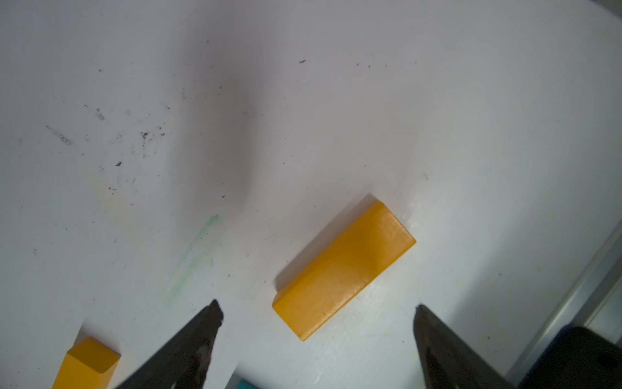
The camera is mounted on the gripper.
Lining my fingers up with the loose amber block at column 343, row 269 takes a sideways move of 2.0cm to the right.
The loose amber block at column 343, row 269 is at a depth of 13.5cm.
